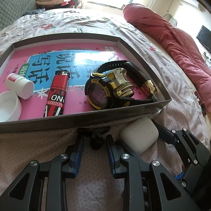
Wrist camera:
What's the as-the-crow-flies distance from the pink booklet at [80, 48] to the small black clip at [96, 138]? Say it as you would aloud. -> twenty centimetres
Can you estimate how far the red lighter at [56, 95] is from the surface at [56, 142]? Say it as you would aloud. -> six centimetres
Which of the black-and-gold watch at [113, 90] and the pink booklet at [80, 48] is at the front, depth-wise? -> the black-and-gold watch
Tell me how far into the scene the white bottle at [20, 84] sits, measured from the camera. Say it as you would aloud. -> nine centimetres
How far off is the red lighter at [56, 95] from whoever took this picture? Say it as you would aloud. -> eleven centimetres
Depth estimate for the shallow grey box at [32, 124], please. Say it as you would aloud. -> seven centimetres
What depth would a depth sensor at the camera report for the small black clip at [96, 138]? Say it as you would aloud. -> eleven centimetres
Need to know how much deeper the surface at [85, 66] is than the surface at [31, 111]. Say it as you would aloud. -> seven centimetres
